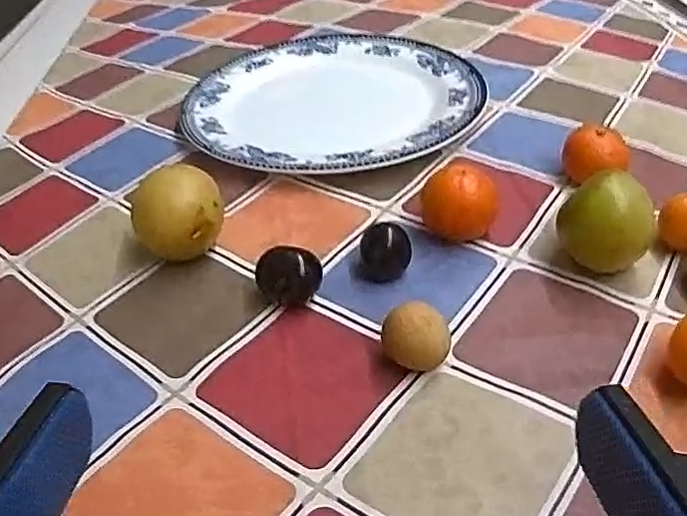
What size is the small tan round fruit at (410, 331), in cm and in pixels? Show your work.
Physical size ≈ 2.9 cm
Edge pixels: (390, 311), (441, 362)
Apparent size = √((441 - 390)² + (362 - 311)²) = 72 px
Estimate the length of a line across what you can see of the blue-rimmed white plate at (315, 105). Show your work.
Physical size ≈ 21.6 cm
Edge pixels: (182, 103), (485, 103)
Apparent size = 485 - 182 = 303 px
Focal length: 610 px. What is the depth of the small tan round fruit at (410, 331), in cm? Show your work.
Distance = focal length × physical size / apparent size = 610 × 2.9 / 72 = 24.6 cm
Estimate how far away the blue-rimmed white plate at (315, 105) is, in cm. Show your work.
Distance = focal length × physical size / apparent size = 610 × 21.6 / 303 = 43.5 cm
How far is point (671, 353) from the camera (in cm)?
21.8
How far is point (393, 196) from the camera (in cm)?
34.5
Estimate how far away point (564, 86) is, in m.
0.450
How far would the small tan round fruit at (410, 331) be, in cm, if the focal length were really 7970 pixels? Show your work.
Distance = focal length × physical size / apparent size = 7970 × 2.9 / 72 = 321.0 cm
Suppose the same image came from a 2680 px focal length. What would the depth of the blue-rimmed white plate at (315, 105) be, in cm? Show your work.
Distance = focal length × physical size / apparent size = 2680 × 21.6 / 303 = 191.0 cm
